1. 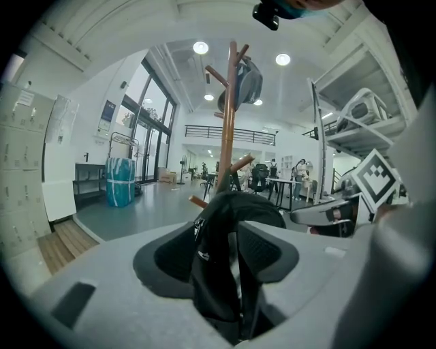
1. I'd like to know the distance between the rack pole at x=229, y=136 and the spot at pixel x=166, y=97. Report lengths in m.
5.72
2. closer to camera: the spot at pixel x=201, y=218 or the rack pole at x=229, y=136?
spot at pixel x=201, y=218
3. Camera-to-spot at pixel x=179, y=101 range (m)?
4.69
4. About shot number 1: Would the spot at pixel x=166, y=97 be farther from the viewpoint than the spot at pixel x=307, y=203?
Yes
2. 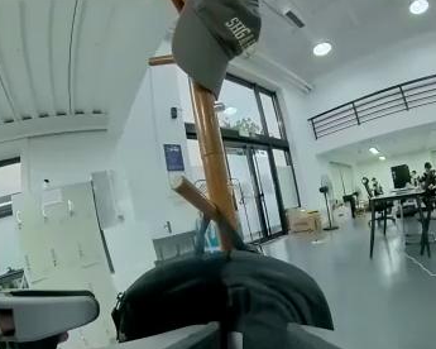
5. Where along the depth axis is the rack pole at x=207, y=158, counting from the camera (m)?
0.27
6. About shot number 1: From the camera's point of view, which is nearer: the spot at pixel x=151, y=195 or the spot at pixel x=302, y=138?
spot at pixel x=151, y=195
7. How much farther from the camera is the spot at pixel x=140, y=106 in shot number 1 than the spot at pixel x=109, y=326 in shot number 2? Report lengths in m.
0.99
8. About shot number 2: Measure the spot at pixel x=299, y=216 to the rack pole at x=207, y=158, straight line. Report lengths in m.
4.45
